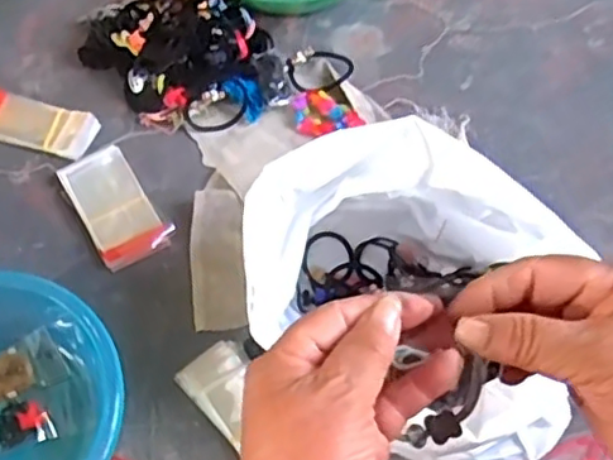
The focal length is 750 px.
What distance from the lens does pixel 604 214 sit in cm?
74.1

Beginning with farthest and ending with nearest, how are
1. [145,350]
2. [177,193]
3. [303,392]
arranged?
[177,193] → [145,350] → [303,392]

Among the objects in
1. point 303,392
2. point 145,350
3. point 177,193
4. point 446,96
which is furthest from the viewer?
point 446,96

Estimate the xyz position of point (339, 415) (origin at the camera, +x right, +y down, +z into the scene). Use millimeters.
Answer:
(12, 69, 277)

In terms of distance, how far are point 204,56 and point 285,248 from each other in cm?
26.1

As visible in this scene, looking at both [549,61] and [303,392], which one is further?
[549,61]

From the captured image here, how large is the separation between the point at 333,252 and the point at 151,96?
25.8 centimetres

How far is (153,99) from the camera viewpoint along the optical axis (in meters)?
0.786

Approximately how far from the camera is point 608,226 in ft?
2.391

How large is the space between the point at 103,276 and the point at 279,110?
0.816ft

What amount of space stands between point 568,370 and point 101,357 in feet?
1.290

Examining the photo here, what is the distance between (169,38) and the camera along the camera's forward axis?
765 mm

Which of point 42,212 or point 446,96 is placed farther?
point 446,96

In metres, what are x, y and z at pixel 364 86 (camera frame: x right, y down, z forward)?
(0.059, -0.149, 0.816)

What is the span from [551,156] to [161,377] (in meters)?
0.445

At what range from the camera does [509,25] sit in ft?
2.846

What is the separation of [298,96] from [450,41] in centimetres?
19.0

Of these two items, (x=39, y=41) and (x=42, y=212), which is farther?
(x=39, y=41)

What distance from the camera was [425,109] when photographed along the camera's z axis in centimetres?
80.5

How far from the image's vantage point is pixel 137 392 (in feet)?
2.103

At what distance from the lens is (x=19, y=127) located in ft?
2.504

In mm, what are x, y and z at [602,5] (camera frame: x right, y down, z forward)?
(321, -244, 886)

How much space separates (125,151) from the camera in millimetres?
762
